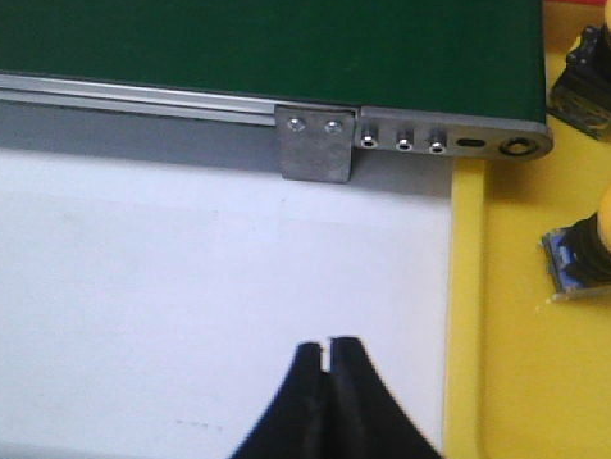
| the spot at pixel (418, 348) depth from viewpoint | 28.9 centimetres |
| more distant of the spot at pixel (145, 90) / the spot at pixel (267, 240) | the spot at pixel (267, 240) |
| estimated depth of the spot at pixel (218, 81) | 25.8 centimetres |
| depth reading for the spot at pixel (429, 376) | 28.4 centimetres |
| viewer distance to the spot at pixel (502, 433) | 27.6 centimetres |
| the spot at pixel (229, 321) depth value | 29.5 centimetres |
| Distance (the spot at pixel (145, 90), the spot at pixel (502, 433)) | 21.1 centimetres |
